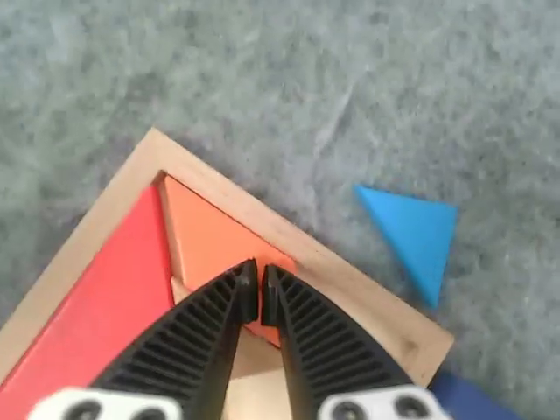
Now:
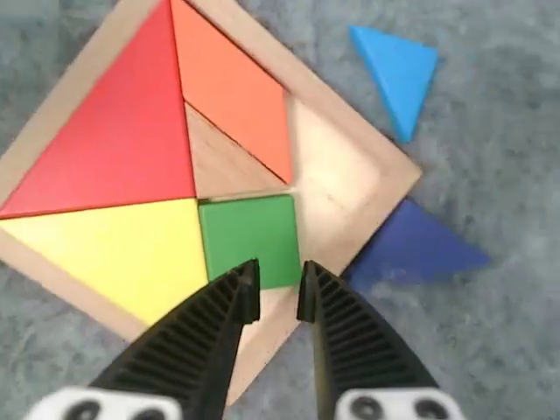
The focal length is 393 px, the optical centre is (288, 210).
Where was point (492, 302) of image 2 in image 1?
out of view
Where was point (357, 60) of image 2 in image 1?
[366, 220]
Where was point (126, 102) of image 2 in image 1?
[110, 295]
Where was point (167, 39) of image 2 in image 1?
[155, 222]
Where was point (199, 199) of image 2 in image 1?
hidden
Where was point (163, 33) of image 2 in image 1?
[150, 216]
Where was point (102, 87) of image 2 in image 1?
[84, 281]
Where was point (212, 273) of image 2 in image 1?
out of view
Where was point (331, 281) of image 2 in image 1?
on the gripper
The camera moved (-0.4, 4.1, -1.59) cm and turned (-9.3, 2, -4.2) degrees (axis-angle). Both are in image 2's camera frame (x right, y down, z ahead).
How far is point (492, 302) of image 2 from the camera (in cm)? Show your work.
In image 1: out of view, so can't triangulate
Depth by eye ≈ 17.5 cm
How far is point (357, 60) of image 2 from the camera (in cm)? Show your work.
In image 1: (366, 220)
Lens distortion: small
Without the rotation = (366, 220) rotated by (9.3, -2, 4.2) degrees = (354, 161)
Shift in y = 161 - 60 = 101 px
Pixels from centre = 161 - 210 = -49 px
Depth = (focal length * move down - pixels from centre * move ahead) / shift = (393 * 4.1 - (-49) * (-1.59)) / 101 = (1611.3 - 77.91) / 101 = 1533.39 / 101 = 15.2 cm
